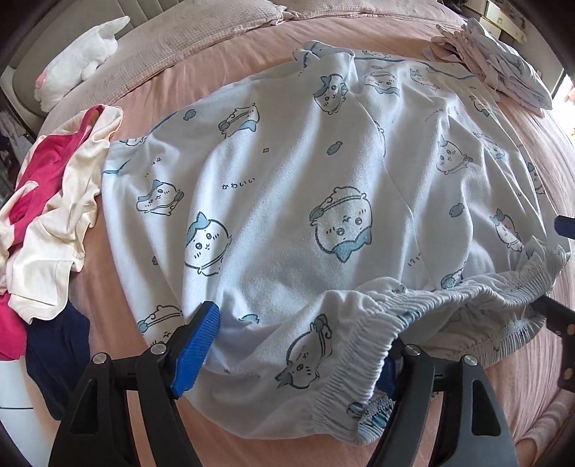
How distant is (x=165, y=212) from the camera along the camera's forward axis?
4.37 inches

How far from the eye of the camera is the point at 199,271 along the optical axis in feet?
0.31

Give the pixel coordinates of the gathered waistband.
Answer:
[363,374]

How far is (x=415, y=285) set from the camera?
0.08 metres

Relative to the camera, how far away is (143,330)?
88mm

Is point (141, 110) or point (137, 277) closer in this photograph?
point (137, 277)

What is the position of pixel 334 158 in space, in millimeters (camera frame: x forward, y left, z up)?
(104, -25, 44)

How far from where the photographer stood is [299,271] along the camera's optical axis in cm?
9.2

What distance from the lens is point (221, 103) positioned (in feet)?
0.42

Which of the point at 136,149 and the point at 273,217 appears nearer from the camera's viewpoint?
the point at 273,217

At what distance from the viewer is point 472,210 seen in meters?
0.09

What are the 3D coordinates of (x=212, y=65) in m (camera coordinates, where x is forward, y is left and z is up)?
(0.158, 0.073, 0.182)

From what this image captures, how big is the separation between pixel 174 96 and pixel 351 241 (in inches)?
7.69

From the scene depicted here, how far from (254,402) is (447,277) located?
9.9 centimetres

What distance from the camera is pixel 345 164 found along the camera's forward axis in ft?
0.33

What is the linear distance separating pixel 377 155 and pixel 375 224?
0.04m

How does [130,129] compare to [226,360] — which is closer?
[226,360]

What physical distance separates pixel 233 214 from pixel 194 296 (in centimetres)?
4.2
